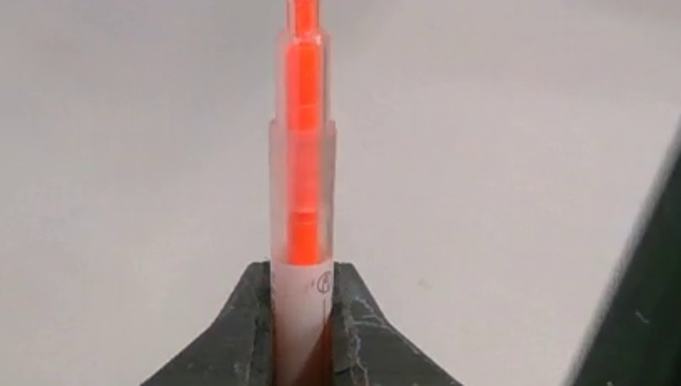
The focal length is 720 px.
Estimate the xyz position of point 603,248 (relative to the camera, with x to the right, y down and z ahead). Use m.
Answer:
(0.113, 0.024, 0.313)

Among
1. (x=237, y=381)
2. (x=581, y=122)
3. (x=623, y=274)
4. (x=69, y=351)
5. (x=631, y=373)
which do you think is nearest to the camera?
(x=237, y=381)

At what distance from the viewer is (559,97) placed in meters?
0.358

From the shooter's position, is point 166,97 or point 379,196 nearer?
point 379,196

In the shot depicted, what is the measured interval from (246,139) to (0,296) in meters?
0.146

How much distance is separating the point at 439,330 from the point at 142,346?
5.26 inches

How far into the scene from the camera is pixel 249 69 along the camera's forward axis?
0.402 m

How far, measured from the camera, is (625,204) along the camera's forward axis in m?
0.322

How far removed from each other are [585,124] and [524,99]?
32 mm

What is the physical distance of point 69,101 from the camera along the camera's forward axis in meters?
0.413

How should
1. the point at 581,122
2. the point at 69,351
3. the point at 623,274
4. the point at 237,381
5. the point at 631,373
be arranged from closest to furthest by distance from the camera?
the point at 237,381, the point at 631,373, the point at 623,274, the point at 69,351, the point at 581,122

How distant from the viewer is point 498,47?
0.381 m

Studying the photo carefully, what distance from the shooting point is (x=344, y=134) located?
1.205 ft

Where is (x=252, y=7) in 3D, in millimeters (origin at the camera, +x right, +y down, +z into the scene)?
(-53, -111, 428)

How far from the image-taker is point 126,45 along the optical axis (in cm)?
43.0

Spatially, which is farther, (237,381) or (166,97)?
(166,97)

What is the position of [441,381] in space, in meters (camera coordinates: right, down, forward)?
(0.012, 0.023, 0.087)

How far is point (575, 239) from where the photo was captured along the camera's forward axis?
31.7 cm

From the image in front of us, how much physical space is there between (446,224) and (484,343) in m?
0.058

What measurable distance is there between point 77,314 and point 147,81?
0.473 ft

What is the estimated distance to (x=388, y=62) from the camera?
38.8 centimetres

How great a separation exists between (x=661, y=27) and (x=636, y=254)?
0.433ft

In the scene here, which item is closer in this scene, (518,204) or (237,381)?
(237,381)
